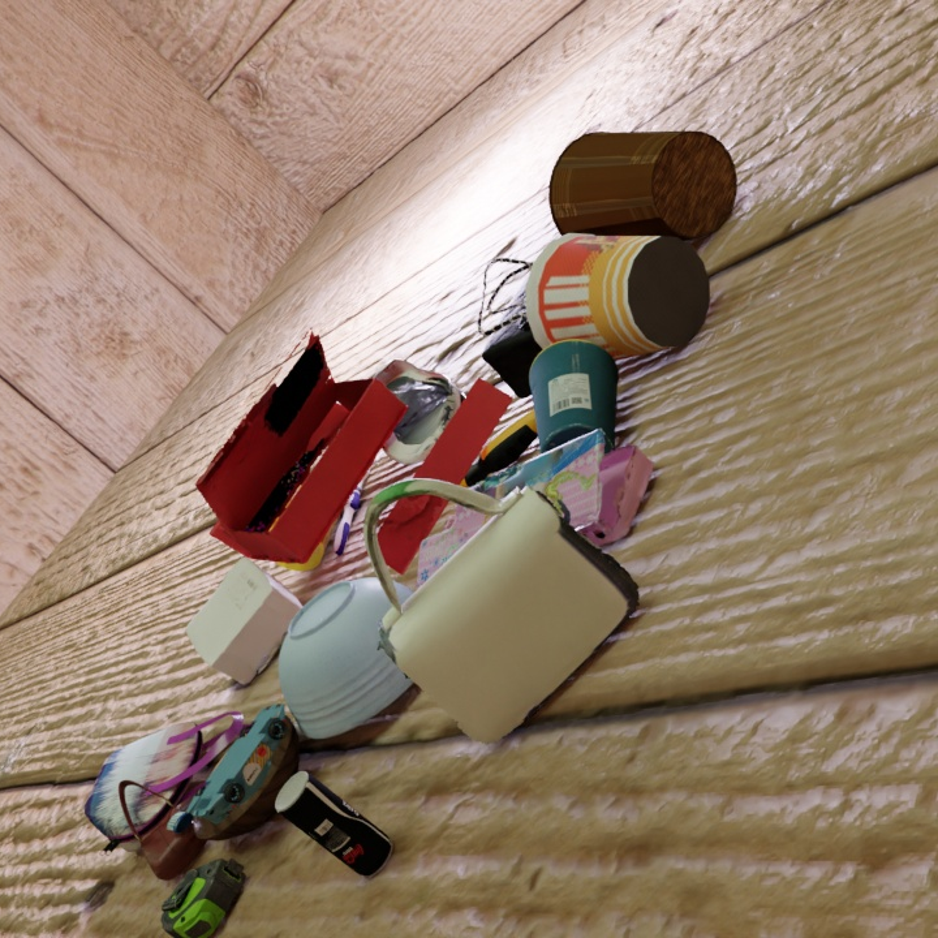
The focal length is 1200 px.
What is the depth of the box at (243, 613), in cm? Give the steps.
Edge pixels: (278, 580), (209, 666)
Actual size: about 11.6 cm
Size in pixels = sqrt((278 - 209)^2 + (666 - 580)^2) = 110 px
Distance = focal length * actual size / size in pixels = 1200 * 11.6 / 110 = 126.5 cm
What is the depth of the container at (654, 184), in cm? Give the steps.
Edge pixels: (549, 184), (736, 184)
Actual size: about 19.0 cm
Size in pixels = 736 - 549 = 187 px
Distance = focal length * actual size / size in pixels = 1200 * 19.0 / 187 = 121.9 cm
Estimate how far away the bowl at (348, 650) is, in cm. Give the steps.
Edge pixels: (325, 588), (362, 725)
Actual size: about 11.7 cm
Size in pixels = sqrt((362 - 325)^2 + (725 - 588)^2) = 142 px
Distance = focal length * actual size / size in pixels = 1200 * 11.7 / 142 = 98.9 cm
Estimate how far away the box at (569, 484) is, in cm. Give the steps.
Edge pixels: (417, 568), (652, 464)
Actual size: about 20.4 cm
Size in pixels = sqrt((652 - 417)^2 + (568 - 464)^2) = 257 px
Distance = focal length * actual size / size in pixels = 1200 * 20.4 / 257 = 95.3 cm
